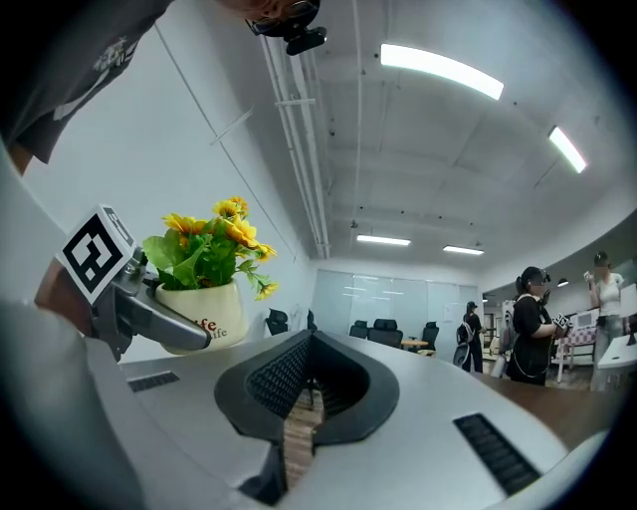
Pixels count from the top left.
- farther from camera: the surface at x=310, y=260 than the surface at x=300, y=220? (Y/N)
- Y
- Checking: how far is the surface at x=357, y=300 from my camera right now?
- 3.99 m
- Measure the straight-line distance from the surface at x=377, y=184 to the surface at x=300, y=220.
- 1.91 m
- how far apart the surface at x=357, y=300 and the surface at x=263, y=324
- 2.80 m
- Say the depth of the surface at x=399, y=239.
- 3.23 m
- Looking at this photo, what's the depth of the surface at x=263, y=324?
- 1.92 m
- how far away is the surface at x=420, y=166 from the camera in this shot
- 2.33 m
